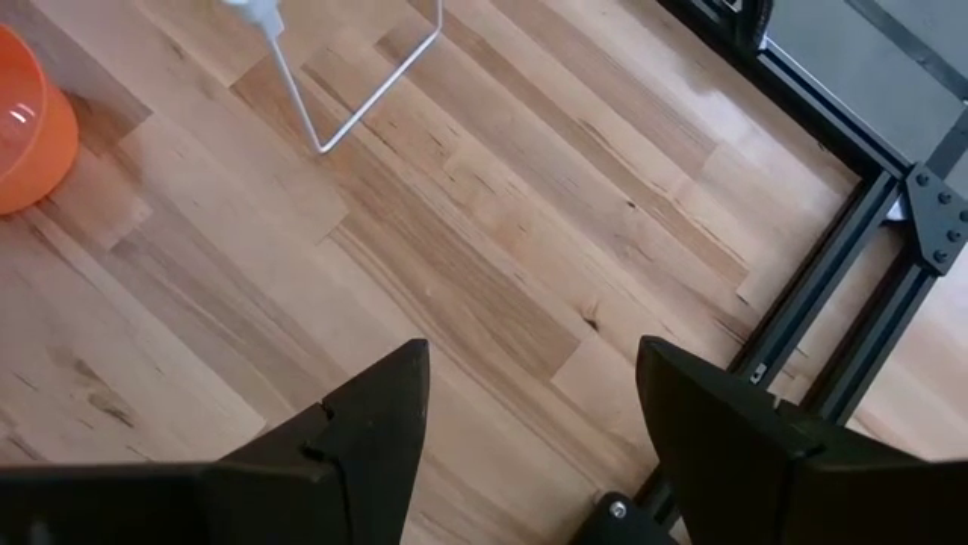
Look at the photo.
[request] How much further along its pointing direction must the tool tip go to reach the level of the orange bowl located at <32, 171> in m? Number only.
[reply] 0.177
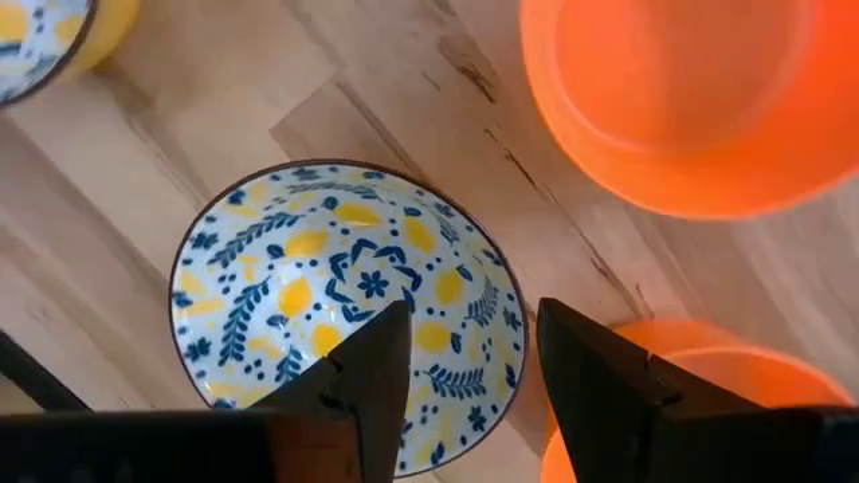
[request] How much further along its pointing direction must the tool tip go to reach the level of the orange bowl located at <695, 93> in m? Number only.
[reply] 0.075
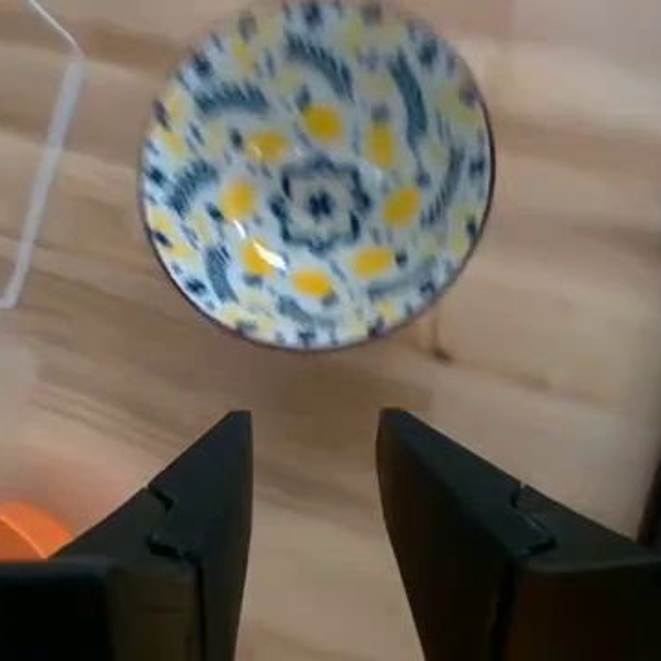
[request] How much further along its pointing direction must the tool tip go to reach the level of the cream blue-and-yellow patterned mini bowl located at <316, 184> in m? Number only.
[reply] 0.154
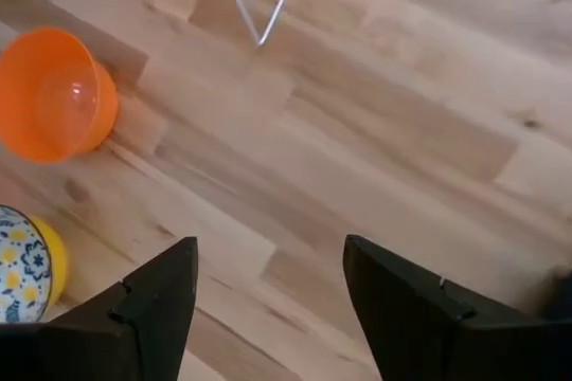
[request] How much further along its pointing direction must the tool tip go to reach the level of the patterned bowl located at <6, 253> in m? Number only.
[reply] 0.213
